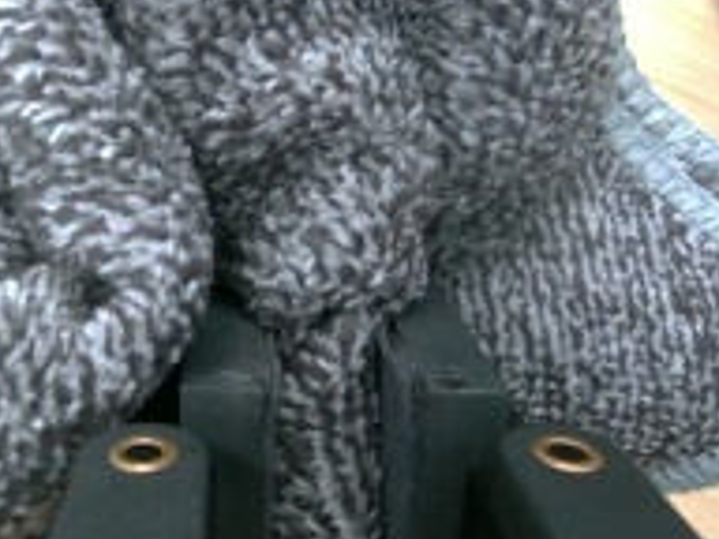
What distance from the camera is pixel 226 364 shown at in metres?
0.080

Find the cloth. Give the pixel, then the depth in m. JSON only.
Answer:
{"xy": [192, 106], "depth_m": 0.081}

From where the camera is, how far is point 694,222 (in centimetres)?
12.1

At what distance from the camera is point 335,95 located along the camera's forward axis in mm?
83

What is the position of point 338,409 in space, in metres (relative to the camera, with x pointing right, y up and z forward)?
(-0.002, -0.015, 0.086)

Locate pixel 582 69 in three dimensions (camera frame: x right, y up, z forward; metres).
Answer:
(0.024, 0.022, 0.093)

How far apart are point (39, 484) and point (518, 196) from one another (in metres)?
0.066

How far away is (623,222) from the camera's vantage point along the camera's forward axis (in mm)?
120

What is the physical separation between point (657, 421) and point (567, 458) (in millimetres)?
44

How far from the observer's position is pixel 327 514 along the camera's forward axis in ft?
0.279

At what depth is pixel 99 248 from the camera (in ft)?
0.251

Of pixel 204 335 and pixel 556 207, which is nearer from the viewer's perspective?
pixel 204 335

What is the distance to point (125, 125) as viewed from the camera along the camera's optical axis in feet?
0.253

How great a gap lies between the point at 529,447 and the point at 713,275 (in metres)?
0.054

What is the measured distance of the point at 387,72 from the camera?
0.086 meters

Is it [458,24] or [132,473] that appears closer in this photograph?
[132,473]

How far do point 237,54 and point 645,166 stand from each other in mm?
69
